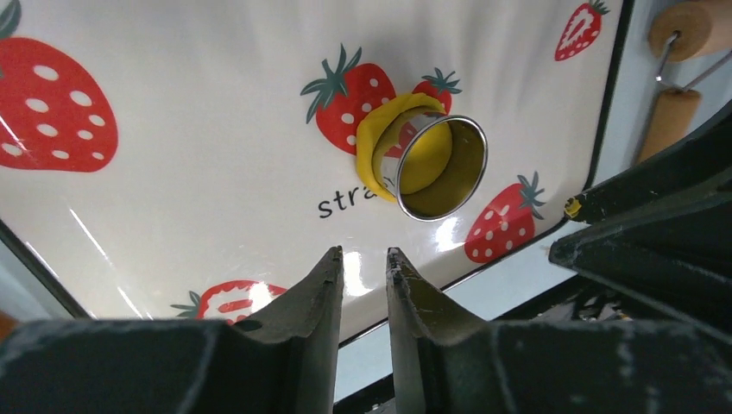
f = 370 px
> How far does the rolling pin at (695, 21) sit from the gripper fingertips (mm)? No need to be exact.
293
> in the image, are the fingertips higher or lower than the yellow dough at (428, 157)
Lower.
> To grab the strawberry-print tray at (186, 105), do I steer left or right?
left
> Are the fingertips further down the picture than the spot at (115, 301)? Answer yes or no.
No.
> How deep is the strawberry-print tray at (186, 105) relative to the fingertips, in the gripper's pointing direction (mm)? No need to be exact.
54
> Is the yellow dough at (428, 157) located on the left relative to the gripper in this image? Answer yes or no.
No.
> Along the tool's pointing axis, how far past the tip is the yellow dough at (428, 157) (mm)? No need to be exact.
89
